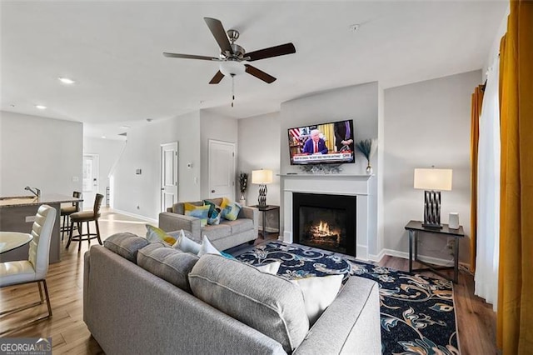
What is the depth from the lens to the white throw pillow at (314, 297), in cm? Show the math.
Opposite edges: (291, 280), (342, 280)
True size parallel to the image plane ≈ 25.0 cm
Apparent size = 342 − 291 = 51 px
Focal length ≈ 240 px
Depth = focal length × true size ÷ apparent size = 240 × 25.0 ÷ 51 = 117.6 cm
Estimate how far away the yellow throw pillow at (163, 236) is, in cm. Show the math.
Opposite edges: (146, 228), (176, 240)
True size parallel to the image plane ≈ 29.7 cm
Apparent size = √((176 − 146)² + (240 − 228)²) = 32 px
Depth = focal length × true size ÷ apparent size = 240 × 29.7 ÷ 32 = 222.8 cm
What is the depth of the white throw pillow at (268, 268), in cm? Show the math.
Opposite edges: (256, 268), (279, 268)
True size parallel to the image plane ≈ 12.9 cm
Apparent size = 279 − 256 = 23 px
Depth = focal length × true size ÷ apparent size = 240 × 12.9 ÷ 23 = 134.6 cm
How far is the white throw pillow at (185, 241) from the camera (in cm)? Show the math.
Opposite edges: (176, 237), (200, 249)
True size parallel to the image plane ≈ 20.1 cm
Apparent size = √((200 − 176)² + (249 − 237)²) = 27 px
Depth = focal length × true size ÷ apparent size = 240 × 20.1 ÷ 27 = 178.7 cm
